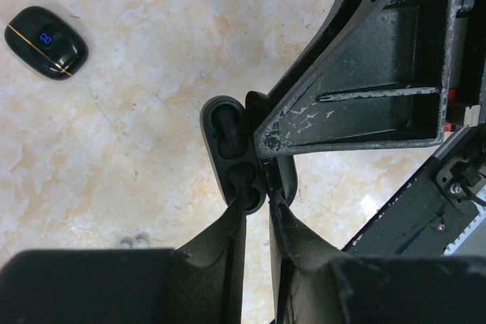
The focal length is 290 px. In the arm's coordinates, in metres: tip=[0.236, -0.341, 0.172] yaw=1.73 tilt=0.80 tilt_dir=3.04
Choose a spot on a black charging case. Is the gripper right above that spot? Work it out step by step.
Black charging case: at (44, 40)
Where the gripper would land: (256, 198)
Error right in the image: about -0.139 m
Error up in the image: about 0.104 m
Image right, in the arm's axes = (cos(yaw), sin(yaw)) = (cos(1.73), sin(1.73)) = (-0.159, 0.987)
Image up, in the arm's axes = (-sin(yaw), cos(yaw)) = (-0.987, -0.159)
Move = error right * image right + error up * image up = -0.139 * (-0.159, 0.987) + 0.104 * (-0.987, -0.159) = (-0.081, -0.154) m
Target = tip + move = (0.236, -0.341) + (-0.081, -0.154) = (0.155, -0.495) m
Length of the move = sqrt((-0.081)^2 + (-0.154)^2) = 0.174 m
Lined up (within 0.02 m)? 0.174 >= 0.02, so no
